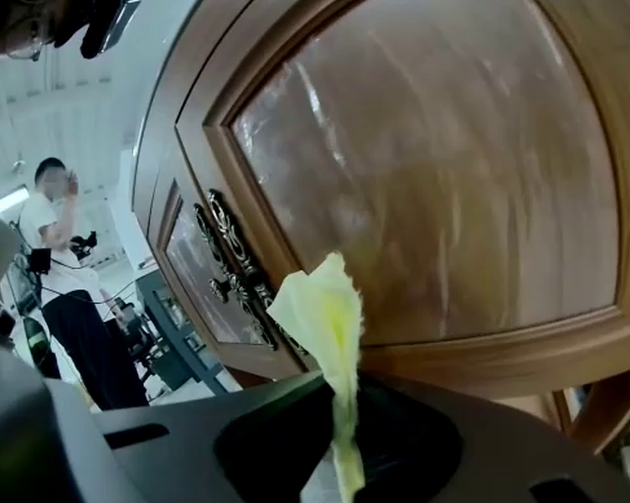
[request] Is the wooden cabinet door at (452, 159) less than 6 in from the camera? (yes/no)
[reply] yes
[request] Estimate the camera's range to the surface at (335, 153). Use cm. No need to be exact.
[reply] 9 cm
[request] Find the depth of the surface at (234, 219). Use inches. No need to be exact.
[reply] 5 in
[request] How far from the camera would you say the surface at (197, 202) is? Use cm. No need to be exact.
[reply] 15 cm
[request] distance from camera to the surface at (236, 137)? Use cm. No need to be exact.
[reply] 12 cm
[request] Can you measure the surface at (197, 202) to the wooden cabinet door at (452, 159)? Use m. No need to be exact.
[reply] 0.18 m
